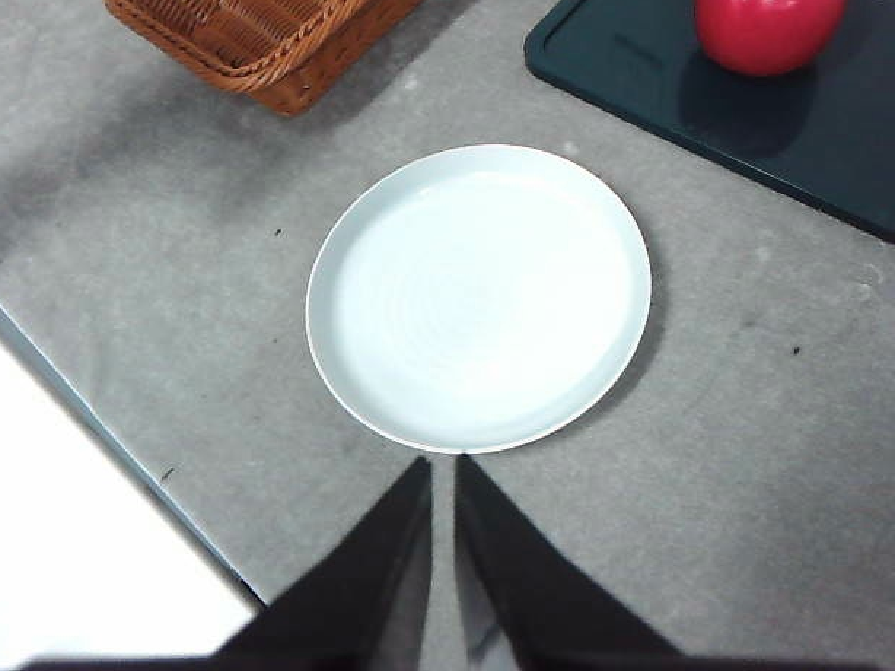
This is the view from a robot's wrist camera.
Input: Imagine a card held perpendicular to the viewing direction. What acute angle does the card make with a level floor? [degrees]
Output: 27
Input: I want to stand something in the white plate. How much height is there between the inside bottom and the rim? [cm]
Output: 1.3
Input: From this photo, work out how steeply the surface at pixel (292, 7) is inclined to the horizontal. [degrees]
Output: 1
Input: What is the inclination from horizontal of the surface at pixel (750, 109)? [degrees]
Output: 2
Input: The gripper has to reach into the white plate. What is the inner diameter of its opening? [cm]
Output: 17.7
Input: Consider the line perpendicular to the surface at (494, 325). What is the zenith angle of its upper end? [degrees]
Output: 0
